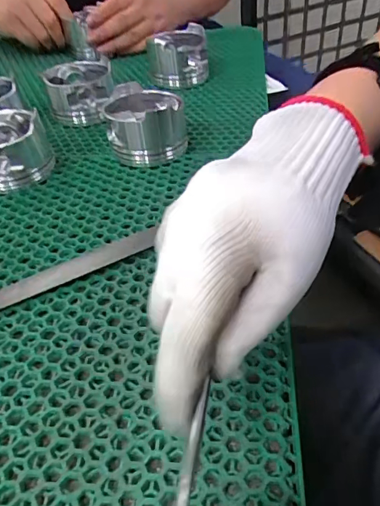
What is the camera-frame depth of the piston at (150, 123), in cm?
41.7
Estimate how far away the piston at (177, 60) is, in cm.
54.8
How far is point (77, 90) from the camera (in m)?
0.46
